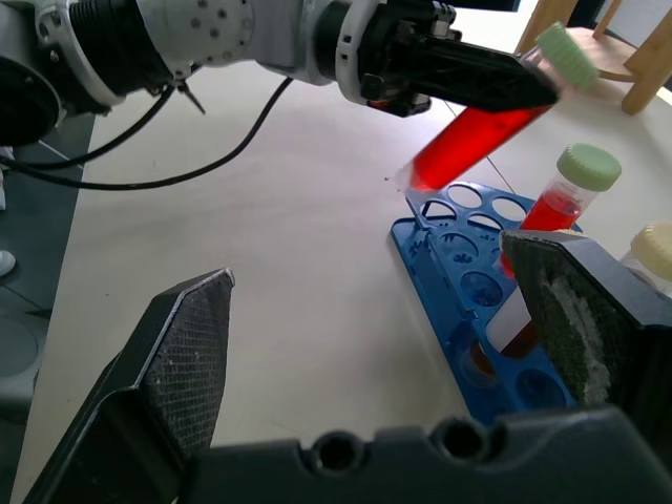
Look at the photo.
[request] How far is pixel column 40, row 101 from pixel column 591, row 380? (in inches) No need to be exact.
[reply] About 10in.
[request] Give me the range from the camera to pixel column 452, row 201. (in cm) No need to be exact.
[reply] About 33cm.
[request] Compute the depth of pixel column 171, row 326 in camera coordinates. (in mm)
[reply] About 71mm.
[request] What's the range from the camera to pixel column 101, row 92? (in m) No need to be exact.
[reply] About 0.23m.
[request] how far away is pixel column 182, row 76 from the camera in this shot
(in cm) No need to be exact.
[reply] About 24cm.
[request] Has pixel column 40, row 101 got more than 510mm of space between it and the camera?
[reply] No.
